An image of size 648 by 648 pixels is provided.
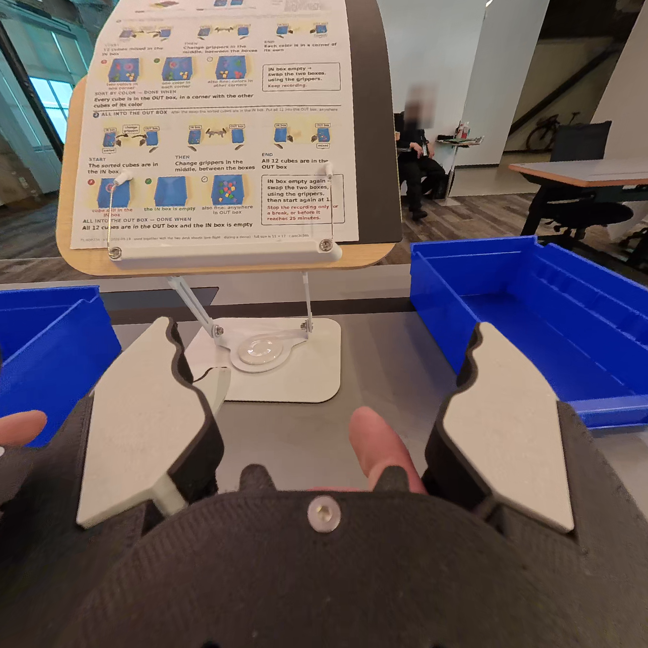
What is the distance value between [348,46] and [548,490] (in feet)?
1.355

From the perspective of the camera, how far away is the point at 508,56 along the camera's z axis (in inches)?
181.16

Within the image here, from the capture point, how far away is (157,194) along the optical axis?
0.894 feet

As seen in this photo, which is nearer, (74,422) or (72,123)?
(74,422)

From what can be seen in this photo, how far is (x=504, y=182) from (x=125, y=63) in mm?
5956

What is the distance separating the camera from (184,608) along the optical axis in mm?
40

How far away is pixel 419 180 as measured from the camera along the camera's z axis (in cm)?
357.8

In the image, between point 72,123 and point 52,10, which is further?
point 52,10

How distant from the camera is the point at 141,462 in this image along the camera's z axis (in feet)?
0.203

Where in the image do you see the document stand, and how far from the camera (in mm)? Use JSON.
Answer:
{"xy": [280, 357], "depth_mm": 373}

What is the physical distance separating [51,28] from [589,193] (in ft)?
24.165

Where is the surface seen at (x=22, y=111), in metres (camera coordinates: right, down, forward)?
(-4.975, -3.501, 4.481)

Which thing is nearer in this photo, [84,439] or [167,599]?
[167,599]

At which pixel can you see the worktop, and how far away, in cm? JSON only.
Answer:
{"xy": [385, 368], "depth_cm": 36.0}

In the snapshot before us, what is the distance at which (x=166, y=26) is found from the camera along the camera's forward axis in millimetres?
313

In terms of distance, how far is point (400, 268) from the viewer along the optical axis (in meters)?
0.592

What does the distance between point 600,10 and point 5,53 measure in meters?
7.999

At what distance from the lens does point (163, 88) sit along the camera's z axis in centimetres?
28.7

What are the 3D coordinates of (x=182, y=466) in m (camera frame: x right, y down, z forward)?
(-0.032, 0.032, 0.062)
